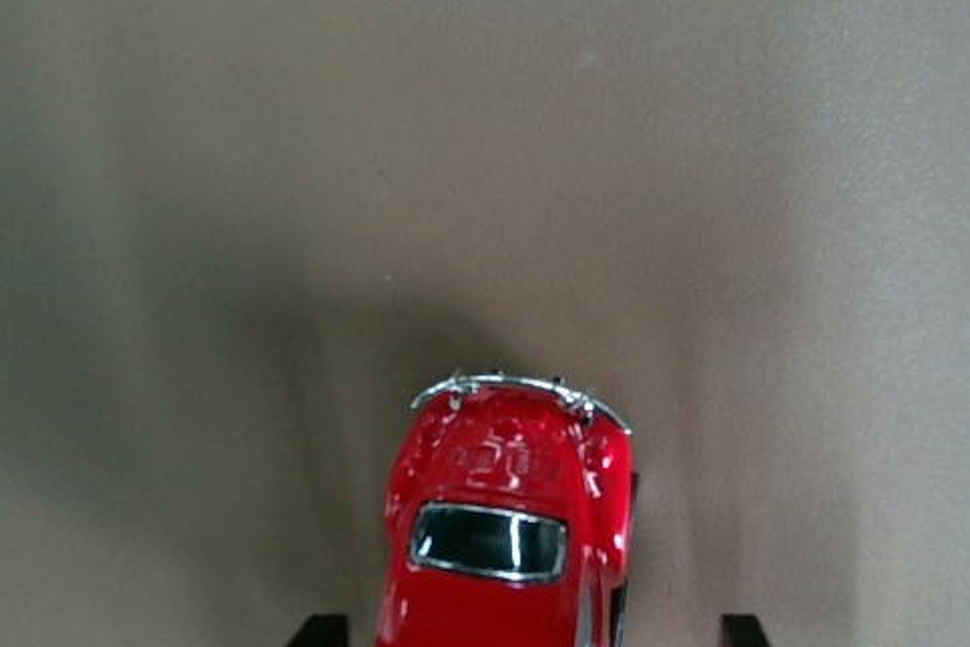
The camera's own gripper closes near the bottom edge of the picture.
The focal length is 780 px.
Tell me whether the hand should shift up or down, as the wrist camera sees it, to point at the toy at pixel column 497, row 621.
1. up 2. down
1.
